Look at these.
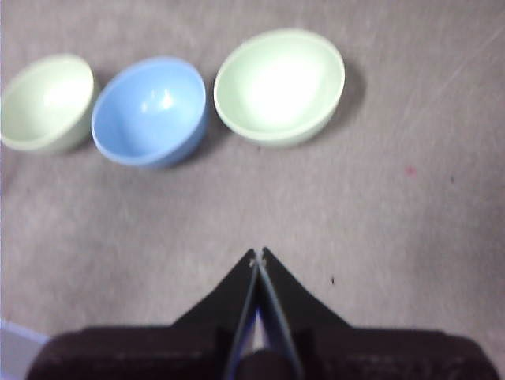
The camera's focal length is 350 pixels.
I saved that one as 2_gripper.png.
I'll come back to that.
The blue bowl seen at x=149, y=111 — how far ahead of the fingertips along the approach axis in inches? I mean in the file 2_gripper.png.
13.2

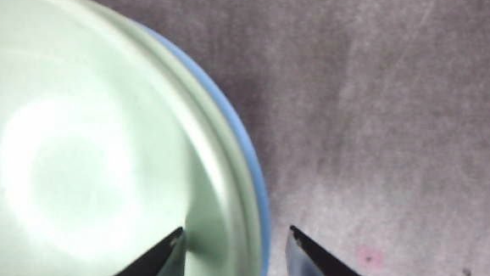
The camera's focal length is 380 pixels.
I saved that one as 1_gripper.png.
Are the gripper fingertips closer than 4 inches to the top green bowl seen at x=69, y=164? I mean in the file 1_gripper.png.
Yes

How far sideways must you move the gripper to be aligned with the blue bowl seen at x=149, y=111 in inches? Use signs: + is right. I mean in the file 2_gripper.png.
-5.3

